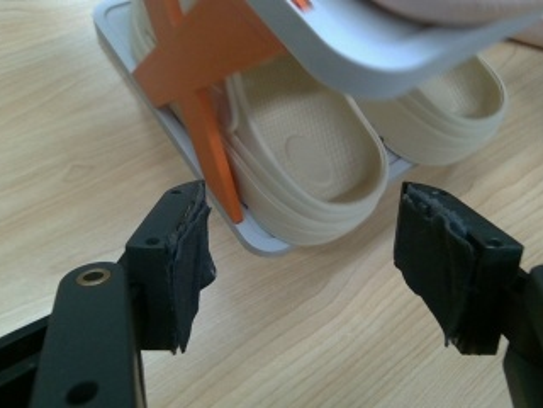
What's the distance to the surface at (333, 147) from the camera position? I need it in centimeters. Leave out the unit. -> 24.1
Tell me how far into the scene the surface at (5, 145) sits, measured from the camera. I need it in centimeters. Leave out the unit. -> 24.8
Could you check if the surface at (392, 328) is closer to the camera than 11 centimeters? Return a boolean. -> False
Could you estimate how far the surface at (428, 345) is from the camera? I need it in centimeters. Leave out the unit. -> 24.3
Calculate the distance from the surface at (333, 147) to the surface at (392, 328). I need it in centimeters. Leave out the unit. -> 12.6
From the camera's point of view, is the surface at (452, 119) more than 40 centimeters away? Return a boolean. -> False
